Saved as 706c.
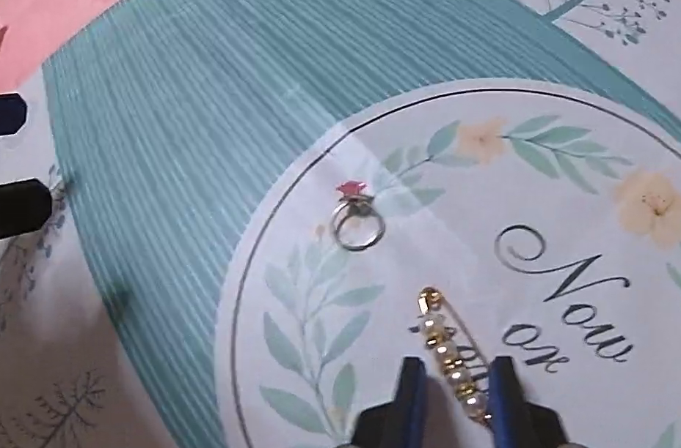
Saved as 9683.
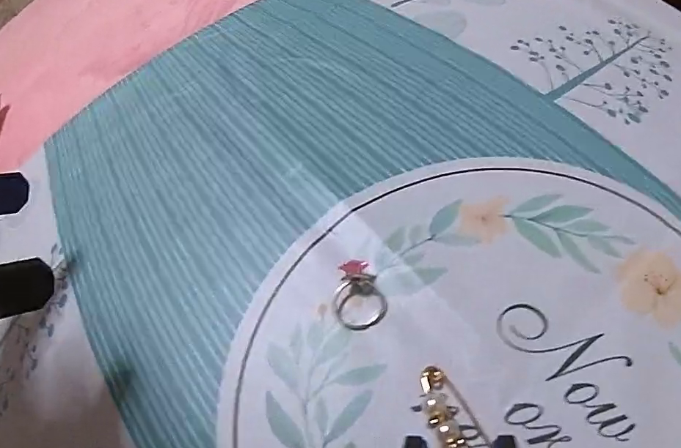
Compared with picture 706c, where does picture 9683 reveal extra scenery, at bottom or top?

top

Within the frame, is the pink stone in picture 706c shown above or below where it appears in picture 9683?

above

